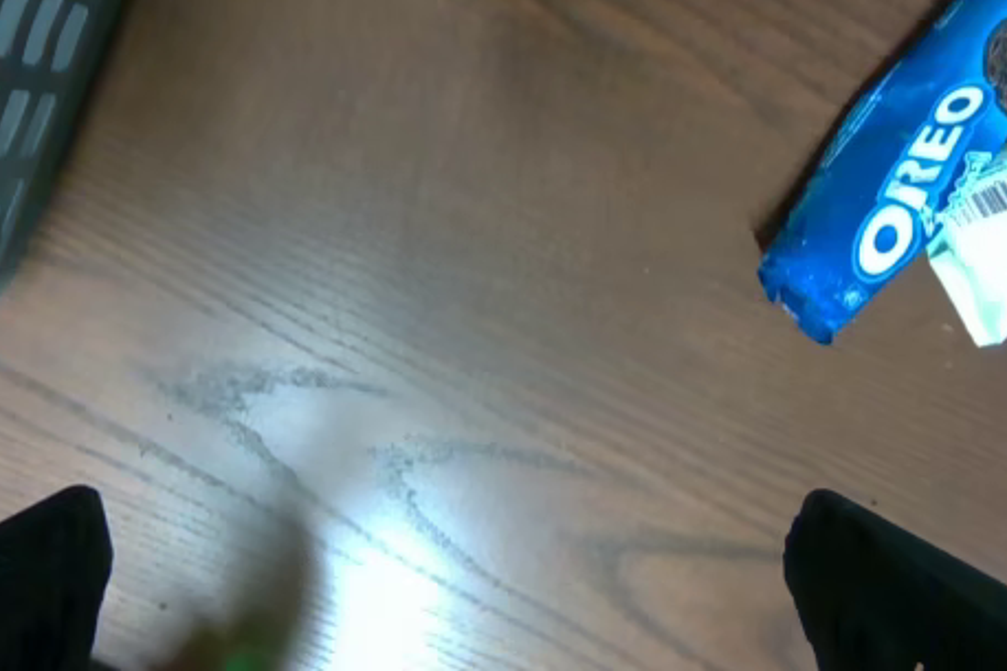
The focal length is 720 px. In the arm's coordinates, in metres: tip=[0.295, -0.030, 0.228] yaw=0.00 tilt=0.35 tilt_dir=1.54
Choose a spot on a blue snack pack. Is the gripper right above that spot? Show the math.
Blue snack pack: pixel (924, 130)
Spot straight below the gripper: (433, 294)
Gap right in the picture ~ 0.203 m
Gap up in the picture ~ 0.075 m
Picture right, in the arm's axes = (cos(yaw), sin(yaw)) = (cos(0.00), sin(0.00)) = (1.000, 0.000)
Picture up, in the arm's axes = (-sin(yaw), cos(yaw)) = (0.000, 1.000)
Move = gap right * picture right + gap up * picture up = 0.203 * (1.000, 0.000) + 0.075 * (0.000, 1.000) = (0.203, 0.075) m
New position = tip + move = (0.295, -0.030) + (0.203, 0.075) = (0.498, 0.045) m
Distance to move = sqrt(0.203**2 + 0.075**2) = 0.216 m
Lined up (within 0.02 m)? 0.216 >= 0.02, so no
